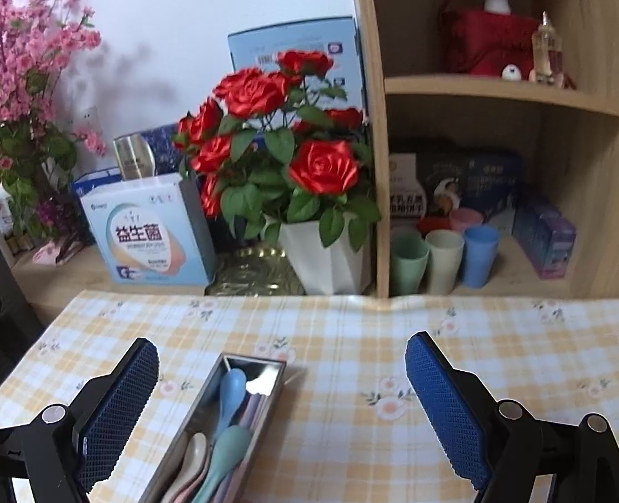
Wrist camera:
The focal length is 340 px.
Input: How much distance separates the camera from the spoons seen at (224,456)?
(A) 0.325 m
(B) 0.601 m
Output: A
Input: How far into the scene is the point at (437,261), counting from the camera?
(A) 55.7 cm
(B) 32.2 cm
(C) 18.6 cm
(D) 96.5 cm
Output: A
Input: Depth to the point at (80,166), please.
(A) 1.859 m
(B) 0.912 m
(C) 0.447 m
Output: B
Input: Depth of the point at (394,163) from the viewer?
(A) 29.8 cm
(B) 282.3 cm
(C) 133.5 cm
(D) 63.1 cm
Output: D
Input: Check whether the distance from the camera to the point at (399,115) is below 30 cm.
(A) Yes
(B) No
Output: B
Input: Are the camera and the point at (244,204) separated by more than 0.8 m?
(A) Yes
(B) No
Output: B
